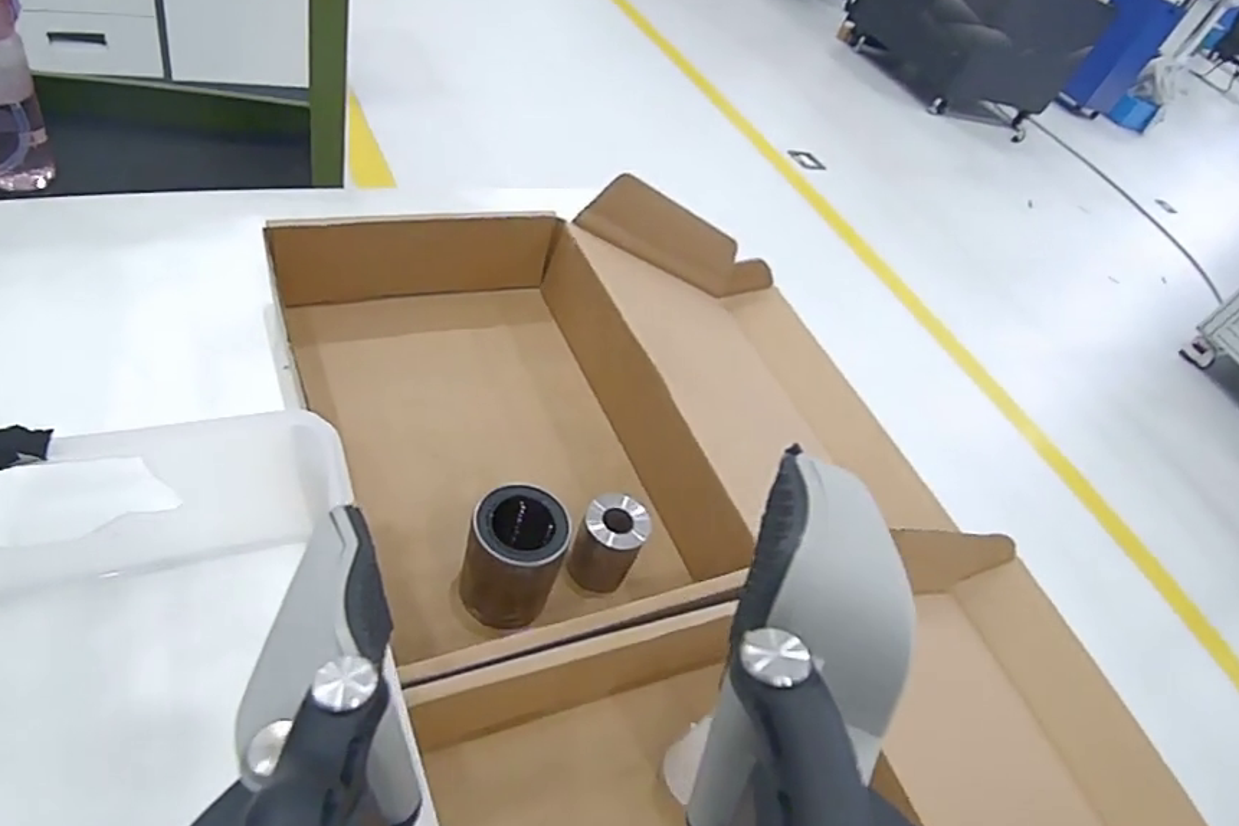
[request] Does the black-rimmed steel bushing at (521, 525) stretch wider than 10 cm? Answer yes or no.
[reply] No.
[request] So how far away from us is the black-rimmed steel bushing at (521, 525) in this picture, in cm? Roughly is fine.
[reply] Approximately 37 cm.
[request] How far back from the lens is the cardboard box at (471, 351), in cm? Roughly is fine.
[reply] About 50 cm from the camera.
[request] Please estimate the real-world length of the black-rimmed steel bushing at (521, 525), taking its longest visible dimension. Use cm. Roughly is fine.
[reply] 8 cm or so.
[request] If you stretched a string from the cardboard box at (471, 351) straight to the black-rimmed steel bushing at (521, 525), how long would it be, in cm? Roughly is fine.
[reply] That's roughly 19 cm.
